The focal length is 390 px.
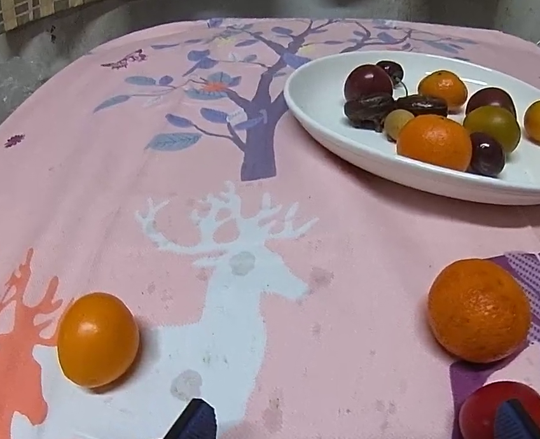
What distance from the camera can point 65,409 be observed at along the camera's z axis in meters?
0.138

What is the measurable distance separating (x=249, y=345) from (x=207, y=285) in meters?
0.040

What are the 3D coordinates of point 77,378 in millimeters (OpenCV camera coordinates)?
(-81, 58, 136)

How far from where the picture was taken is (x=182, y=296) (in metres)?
0.180

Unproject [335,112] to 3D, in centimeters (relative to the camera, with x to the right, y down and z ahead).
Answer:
(4.9, -8.7, 30.5)

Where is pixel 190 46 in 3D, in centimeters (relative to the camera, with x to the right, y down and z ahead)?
(-11.8, -24.0, 49.7)

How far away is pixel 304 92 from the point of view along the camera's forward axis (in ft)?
0.991

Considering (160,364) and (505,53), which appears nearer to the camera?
(160,364)

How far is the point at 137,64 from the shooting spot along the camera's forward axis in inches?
18.27

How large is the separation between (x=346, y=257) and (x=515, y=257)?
0.094m

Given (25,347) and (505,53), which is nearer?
(25,347)

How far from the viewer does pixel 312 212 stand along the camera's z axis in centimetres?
21.6

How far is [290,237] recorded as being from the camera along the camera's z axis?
20.3cm

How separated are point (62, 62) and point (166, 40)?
2.481 feet

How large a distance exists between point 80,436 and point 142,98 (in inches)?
12.71

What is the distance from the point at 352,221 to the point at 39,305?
6.87 inches

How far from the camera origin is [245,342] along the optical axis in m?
0.158

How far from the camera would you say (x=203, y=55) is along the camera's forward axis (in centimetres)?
46.1

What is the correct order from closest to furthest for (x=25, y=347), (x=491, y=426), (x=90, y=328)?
(x=491, y=426), (x=90, y=328), (x=25, y=347)

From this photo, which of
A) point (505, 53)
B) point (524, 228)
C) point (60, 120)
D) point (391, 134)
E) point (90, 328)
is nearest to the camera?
point (90, 328)

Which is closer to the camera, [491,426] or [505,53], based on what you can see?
[491,426]

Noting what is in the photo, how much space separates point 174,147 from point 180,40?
1.073 ft

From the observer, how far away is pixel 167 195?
0.242 metres
